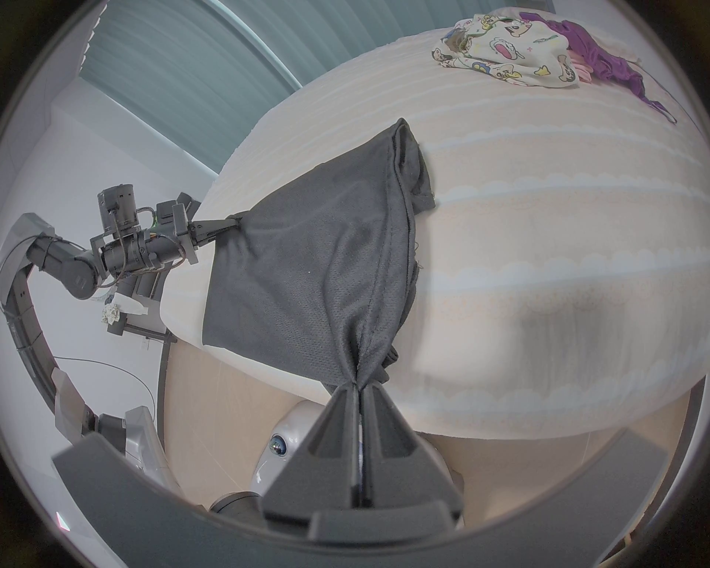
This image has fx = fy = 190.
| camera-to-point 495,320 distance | 9.7 centimetres |
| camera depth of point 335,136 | 27.2 centimetres |
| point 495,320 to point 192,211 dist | 263.0 centimetres |
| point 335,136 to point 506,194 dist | 28.1 centimetres |
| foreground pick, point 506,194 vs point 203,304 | point 506,194 |
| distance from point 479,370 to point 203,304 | 42.2 centimetres |
